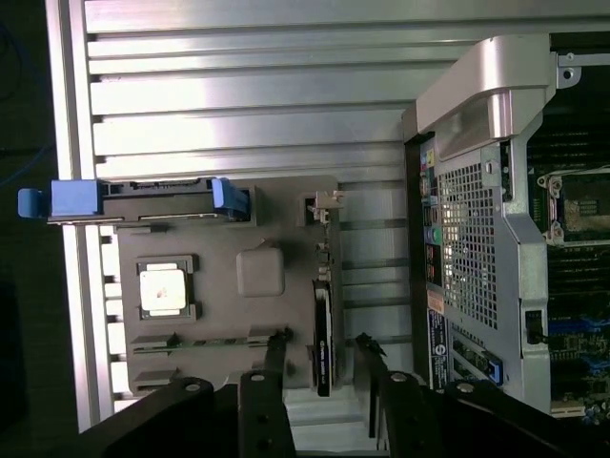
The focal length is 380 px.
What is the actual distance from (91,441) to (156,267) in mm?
301

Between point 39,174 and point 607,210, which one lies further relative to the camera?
point 39,174

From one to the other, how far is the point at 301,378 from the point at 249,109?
11.00 inches

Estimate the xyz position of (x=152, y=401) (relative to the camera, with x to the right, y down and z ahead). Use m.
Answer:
(-0.037, 0.041, 0.091)

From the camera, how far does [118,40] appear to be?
375 millimetres

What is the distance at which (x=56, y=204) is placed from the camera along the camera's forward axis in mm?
215

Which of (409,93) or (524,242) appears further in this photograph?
(409,93)

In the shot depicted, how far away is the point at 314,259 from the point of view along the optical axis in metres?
0.380

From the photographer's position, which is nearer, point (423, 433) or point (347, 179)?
point (423, 433)

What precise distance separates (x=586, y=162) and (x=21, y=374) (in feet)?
5.270

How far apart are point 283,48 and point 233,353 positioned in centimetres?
31.2

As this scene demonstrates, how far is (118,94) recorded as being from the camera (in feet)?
1.233

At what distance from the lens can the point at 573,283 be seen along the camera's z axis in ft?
1.218

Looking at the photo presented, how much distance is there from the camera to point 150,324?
368mm

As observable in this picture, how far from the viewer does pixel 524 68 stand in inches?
8.38

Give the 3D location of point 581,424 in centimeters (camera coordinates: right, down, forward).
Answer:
(27.9, 19.2, 37.3)

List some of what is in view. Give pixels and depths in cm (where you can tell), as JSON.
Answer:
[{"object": "RAM stick", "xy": [210, 341], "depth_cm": 36.9}, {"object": "processor", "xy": [163, 288], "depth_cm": 35.7}, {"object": "tabletop", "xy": [239, 94], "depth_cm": 37.8}, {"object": "hard drive", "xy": [143, 198], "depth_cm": 22.3}, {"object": "gpu", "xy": [323, 306], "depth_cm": 30.2}, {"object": "computer case", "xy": [476, 190]}]

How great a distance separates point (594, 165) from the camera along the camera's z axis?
36.8 cm
